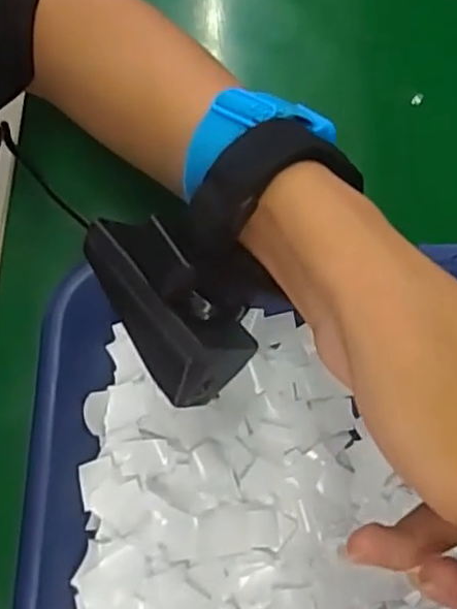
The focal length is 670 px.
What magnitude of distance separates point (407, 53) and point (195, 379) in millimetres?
284

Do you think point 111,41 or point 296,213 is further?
point 111,41

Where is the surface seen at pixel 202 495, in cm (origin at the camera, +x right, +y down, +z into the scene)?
(-1.1, 8.6, 33.0)

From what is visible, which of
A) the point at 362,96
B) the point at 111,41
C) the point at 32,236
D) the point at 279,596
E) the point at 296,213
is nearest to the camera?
the point at 296,213

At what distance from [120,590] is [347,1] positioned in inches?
13.70

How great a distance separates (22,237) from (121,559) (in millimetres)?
161

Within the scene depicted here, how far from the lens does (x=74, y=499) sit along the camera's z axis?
1.067ft

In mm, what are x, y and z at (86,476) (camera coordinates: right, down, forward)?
(-62, 75, 326)

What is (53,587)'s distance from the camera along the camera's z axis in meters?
0.317

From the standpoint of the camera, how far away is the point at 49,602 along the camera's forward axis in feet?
1.037

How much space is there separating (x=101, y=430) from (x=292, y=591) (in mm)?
112

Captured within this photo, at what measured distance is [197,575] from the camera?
1.060ft

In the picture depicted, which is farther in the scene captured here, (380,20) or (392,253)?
(380,20)

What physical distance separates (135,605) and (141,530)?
0.096 ft

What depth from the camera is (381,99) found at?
0.396m

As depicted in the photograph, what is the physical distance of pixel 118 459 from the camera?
33.1cm

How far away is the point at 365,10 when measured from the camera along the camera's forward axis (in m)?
0.404

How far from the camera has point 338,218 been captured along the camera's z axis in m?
0.194

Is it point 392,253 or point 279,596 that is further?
point 279,596

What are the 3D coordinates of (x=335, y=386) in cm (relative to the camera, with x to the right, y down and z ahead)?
(5.5, 4.1, 34.5)

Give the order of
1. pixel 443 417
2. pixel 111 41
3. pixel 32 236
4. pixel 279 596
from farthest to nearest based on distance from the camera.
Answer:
pixel 32 236, pixel 279 596, pixel 111 41, pixel 443 417

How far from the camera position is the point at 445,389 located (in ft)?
0.553
